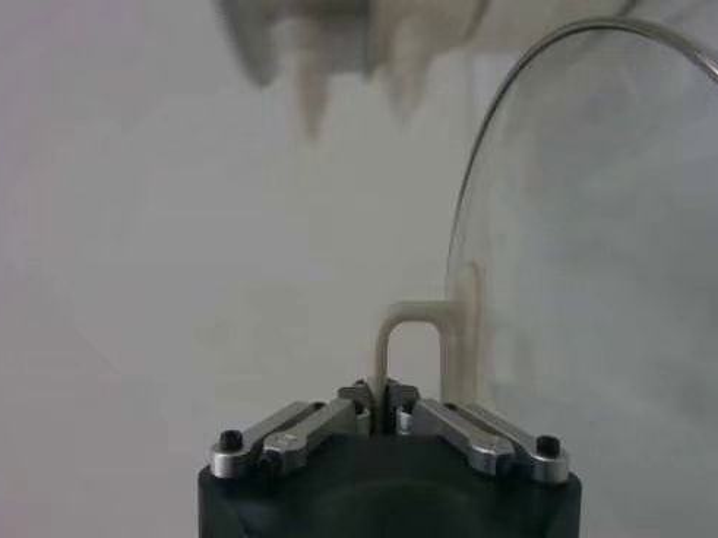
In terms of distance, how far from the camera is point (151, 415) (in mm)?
541

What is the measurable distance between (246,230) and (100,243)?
160 millimetres

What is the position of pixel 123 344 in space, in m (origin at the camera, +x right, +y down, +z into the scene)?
(-0.262, 0.084, 0.532)

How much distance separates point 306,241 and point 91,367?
27.9 cm

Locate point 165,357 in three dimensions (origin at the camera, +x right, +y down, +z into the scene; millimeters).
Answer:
(-216, 99, 536)

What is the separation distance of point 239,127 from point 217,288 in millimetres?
178

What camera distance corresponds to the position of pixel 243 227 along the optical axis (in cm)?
53.5

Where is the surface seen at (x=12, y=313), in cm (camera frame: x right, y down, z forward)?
(-38.7, 5.0, 53.0)

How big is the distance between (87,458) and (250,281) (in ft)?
0.907

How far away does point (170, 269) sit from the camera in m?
0.532

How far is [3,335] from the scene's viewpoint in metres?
0.531

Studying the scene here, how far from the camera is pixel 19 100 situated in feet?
1.662

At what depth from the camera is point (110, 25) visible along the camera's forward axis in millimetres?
506

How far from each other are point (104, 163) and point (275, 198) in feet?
0.617

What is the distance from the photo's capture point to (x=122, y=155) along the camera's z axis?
52.0cm

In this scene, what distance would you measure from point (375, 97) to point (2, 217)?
0.426 m

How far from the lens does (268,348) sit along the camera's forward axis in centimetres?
54.7

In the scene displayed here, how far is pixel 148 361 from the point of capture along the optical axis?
53.5 centimetres
